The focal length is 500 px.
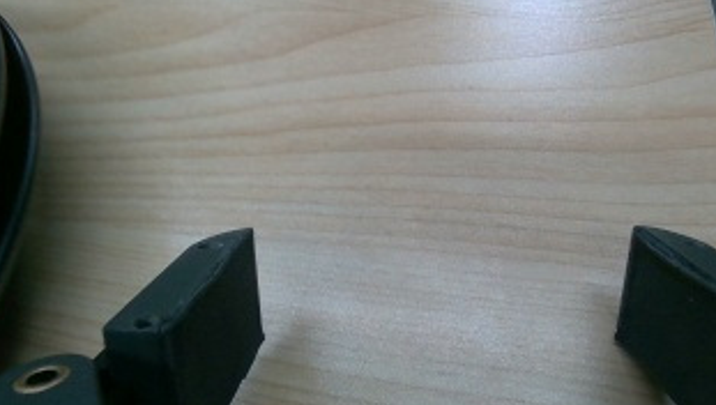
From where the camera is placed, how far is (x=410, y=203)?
0.403ft

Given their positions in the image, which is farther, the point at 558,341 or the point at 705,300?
the point at 558,341

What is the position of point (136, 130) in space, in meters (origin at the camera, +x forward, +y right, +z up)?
(0.151, -0.063, 0.021)

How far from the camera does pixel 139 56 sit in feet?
0.56

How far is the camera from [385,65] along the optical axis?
151 mm

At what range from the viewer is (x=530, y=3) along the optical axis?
6.18 inches

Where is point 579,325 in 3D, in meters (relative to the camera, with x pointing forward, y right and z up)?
(0.100, 0.046, -0.026)

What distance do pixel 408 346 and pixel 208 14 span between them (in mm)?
133

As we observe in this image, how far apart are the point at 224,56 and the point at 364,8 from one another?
4.8cm

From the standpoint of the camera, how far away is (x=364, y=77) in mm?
149

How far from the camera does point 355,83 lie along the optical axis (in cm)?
14.8

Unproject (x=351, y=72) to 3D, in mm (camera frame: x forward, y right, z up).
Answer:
(151, -2, 38)

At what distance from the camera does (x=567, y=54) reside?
5.62 inches

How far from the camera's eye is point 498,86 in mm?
140

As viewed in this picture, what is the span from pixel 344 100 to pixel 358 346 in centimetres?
7.2

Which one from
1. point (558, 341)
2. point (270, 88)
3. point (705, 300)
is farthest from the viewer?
point (270, 88)

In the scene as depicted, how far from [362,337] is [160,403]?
0.05m

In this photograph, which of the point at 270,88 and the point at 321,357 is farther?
the point at 270,88

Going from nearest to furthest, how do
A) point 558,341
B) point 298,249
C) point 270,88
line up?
point 558,341 < point 298,249 < point 270,88

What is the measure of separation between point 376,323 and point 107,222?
76mm

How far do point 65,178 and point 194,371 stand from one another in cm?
10.1

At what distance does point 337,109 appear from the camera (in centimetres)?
14.4

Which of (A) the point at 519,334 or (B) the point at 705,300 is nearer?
(B) the point at 705,300
